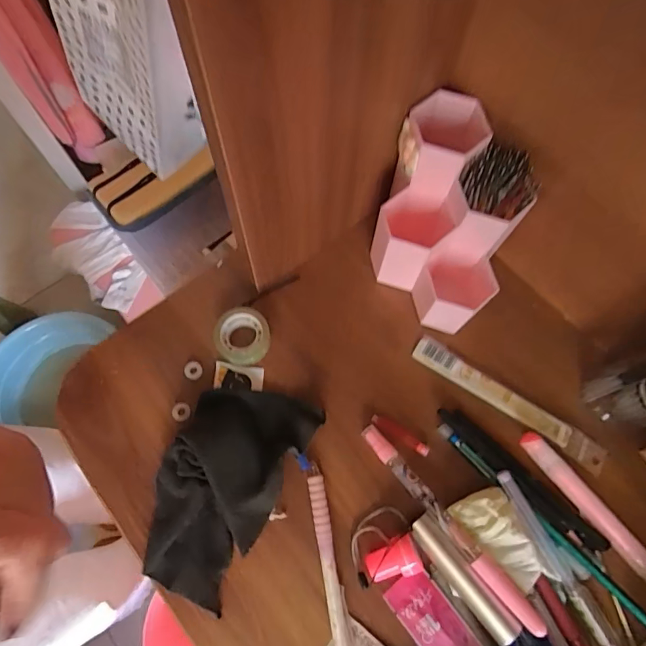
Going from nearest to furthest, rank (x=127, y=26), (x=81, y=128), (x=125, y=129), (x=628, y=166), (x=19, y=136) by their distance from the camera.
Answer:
(x=127, y=26) < (x=628, y=166) < (x=125, y=129) < (x=81, y=128) < (x=19, y=136)

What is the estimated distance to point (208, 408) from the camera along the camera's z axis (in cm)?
34.5

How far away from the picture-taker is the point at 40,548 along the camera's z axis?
167 mm

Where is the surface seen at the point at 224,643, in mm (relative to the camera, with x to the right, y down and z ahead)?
(-69, 226, 307)

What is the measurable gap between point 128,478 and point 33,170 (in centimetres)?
154.0

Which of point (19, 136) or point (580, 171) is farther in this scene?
point (19, 136)

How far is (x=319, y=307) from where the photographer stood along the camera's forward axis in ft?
1.32

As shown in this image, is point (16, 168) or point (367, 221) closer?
point (367, 221)

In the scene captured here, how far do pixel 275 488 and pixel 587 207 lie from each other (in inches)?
12.40

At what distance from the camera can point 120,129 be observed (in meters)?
0.34

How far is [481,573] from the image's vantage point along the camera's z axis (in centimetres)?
30.6

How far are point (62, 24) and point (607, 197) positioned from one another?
1.267ft

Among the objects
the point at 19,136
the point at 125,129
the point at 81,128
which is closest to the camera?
the point at 125,129

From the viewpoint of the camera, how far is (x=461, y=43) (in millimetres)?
310

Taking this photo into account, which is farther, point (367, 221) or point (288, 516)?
point (367, 221)

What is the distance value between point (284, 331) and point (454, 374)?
0.15m

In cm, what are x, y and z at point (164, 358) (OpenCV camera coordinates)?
(-13.6, 3.0, 37.4)

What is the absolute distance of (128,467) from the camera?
347mm

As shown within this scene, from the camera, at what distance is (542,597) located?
1.006 feet

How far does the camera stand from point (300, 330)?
15.49 inches

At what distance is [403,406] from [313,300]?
0.407 feet

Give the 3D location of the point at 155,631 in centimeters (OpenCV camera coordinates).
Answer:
(-38.2, 70.3, 99.1)

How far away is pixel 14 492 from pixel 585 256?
1.313 feet
